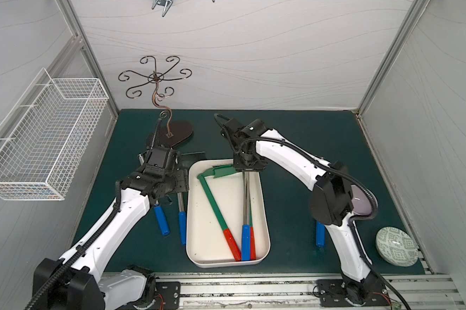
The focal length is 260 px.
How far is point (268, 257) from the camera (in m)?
0.783
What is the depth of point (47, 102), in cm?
75.7
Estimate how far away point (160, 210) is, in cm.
90.7
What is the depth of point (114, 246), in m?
0.473
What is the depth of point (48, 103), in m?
0.767
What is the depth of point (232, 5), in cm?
88.5
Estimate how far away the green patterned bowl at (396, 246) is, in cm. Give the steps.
Physical size ≈ 11.0 cm
Edge pixels: (387, 260), (405, 231)
Size in pixels = √((405 - 387)² + (260 - 231)²) = 34 px
Distance from the camera = focal length · physical size / size in pixels = 260 · 11.0 / 34 = 84.1 cm
